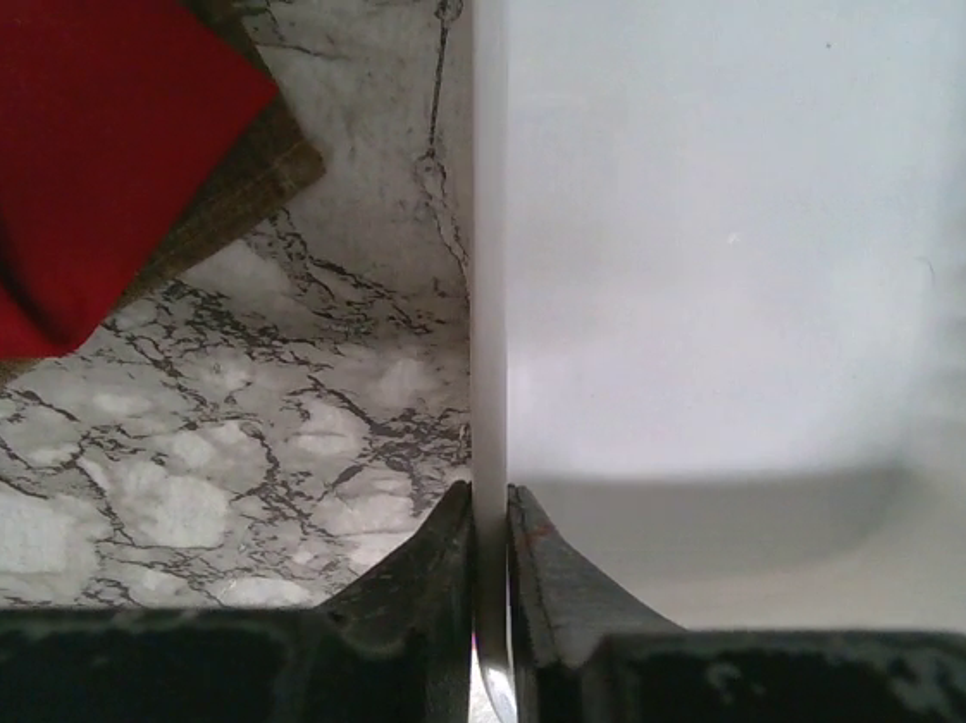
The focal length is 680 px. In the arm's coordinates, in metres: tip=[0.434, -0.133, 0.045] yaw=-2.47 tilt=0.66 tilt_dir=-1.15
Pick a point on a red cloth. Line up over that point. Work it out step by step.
Red cloth: at (95, 111)
Where the gripper would land: (449, 445)
Offset right in the image ≈ -0.073 m
Offset up in the image ≈ 0.081 m
Image right, in the arm's axes = (cos(yaw), sin(yaw)) = (cos(-2.47), sin(-2.47)) = (-0.783, -0.622)
Image up, in the arm's axes = (-sin(yaw), cos(yaw)) = (0.622, -0.783)
Move = offset right × image right + offset up × image up = -0.073 × (-0.783, -0.622) + 0.081 × (0.622, -0.783) = (0.108, -0.018) m
Target = tip + move = (0.434, -0.133) + (0.108, -0.018) = (0.542, -0.151) m
Distance to move = √(0.108² + (-0.018)²) = 0.109 m
Already lined up (within 0.02 m)? 0.109 ≥ 0.02, so no
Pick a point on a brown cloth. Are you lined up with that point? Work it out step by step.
Brown cloth: at (271, 162)
Where the gripper would land: (449, 445)
Offset right in the image ≈ -0.041 m
Offset up in the image ≈ 0.074 m
Image right, in the arm's axes = (cos(yaw), sin(yaw)) = (cos(-2.47), sin(-2.47)) = (-0.783, -0.622)
Image up, in the arm's axes = (-sin(yaw), cos(yaw)) = (0.622, -0.783)
Move = offset right × image right + offset up × image up = -0.041 × (-0.783, -0.622) + 0.074 × (0.622, -0.783) = (0.078, -0.032) m
Target = tip + move = (0.434, -0.133) + (0.078, -0.032) = (0.512, -0.165) m
Distance to move = √(0.078² + (-0.032)²) = 0.084 m
Lined up (within 0.02 m)? 0.084 ≥ 0.02, so no
